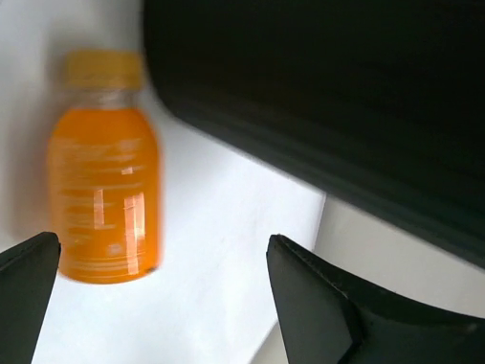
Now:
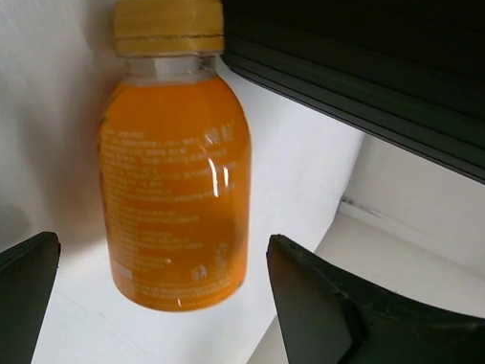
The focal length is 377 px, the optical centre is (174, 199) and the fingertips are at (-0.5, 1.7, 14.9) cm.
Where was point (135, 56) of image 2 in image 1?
[80, 90]
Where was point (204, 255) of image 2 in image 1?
[118, 235]
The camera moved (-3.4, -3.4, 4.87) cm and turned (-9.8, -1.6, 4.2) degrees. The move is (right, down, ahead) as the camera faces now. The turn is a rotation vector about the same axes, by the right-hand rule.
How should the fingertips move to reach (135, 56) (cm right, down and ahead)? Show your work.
In image 1: (80, 90)
Lens distortion: small
With the camera's turn undone = (80, 90) rotated by (9.8, 1.6, -4.2) degrees = (75, 24)
Parallax in x = 75 - 135 = -60 px
Pixels from centre = 75 - 174 = -99 px
Depth = (focal length * move right - pixels from centre * move ahead) / parallax = (377 * (-3.4) - (-99) * 4.87) / (-60) = (-1281.8 - (-482.13)) / (-60) = -799.67 / (-60) = 13.3 cm
Right of the camera = (x - centre x) * depth / focal length = (135 - 174) * 13.3 / 377 = -1.4 cm
Down from the camera = (y - centre y) * depth / focal length = (56 - 199) * 13.3 / 377 = -5.0 cm
Offset = (right, down, depth) - fingertips = (-1.4, -5.0, 13.3) - (-0.5, 1.7, 14.9) = (-0.9, -6.7, -1.6) cm
Between the fingers? no
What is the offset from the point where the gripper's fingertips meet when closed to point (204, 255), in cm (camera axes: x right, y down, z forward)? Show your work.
In image 1: (118, 235)
Lens distortion: small
With the camera's turn undone = (118, 235) rotated by (9.8, 1.6, -4.2) degrees = (129, 174)
Parallax in y = 174 - 255 = -81 px
Pixels from centre = 174 - 199 = -25 px
Depth = (focal length * move down - pixels from centre * move ahead) / parallax = (377 * (-3.4) - (-25) * 4.87) / (-81) = (-1281.8 - (-121.75)) / (-81) = -1160.05 / (-81) = 14.3 cm
Right of the camera = (x - centre x) * depth / focal length = (204 - 174) * 14.3 / 377 = 1.1 cm
Down from the camera = (y - centre y) * depth / focal length = (255 - 199) * 14.3 / 377 = 2.1 cm
Offset = (right, down, depth) - fingertips = (1.1, 2.1, 14.3) - (-0.5, 1.7, 14.9) = (1.6, 0.4, -0.6) cm
Between the fingers? yes
